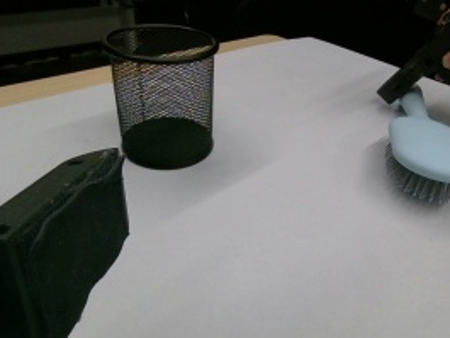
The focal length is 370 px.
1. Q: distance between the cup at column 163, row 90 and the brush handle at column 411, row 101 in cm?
29.7 cm
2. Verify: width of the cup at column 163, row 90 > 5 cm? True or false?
True
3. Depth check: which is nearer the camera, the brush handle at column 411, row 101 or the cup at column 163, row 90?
The cup
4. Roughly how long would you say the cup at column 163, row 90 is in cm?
12.7 cm
